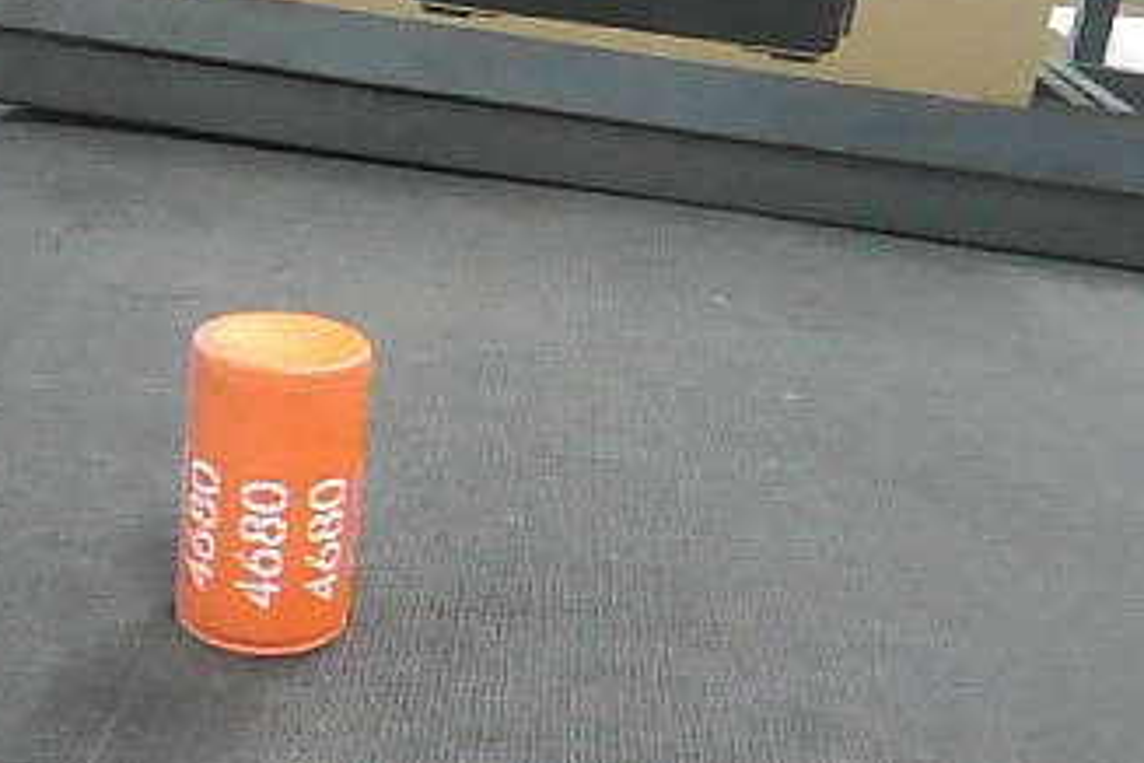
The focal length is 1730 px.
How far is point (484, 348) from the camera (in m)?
0.687
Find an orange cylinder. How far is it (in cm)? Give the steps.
Location: (278, 376)
Edge pixels: (260, 654), (286, 312)
Apparent size = √((286 - 260)² + (654 - 312)²) = 343 px
Real size ≈ 8.7 cm
Distance = focal length × real size / apparent size = 1730 × 8.7 / 343 = 43.9 cm
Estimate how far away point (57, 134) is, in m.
0.923
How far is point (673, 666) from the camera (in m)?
0.463
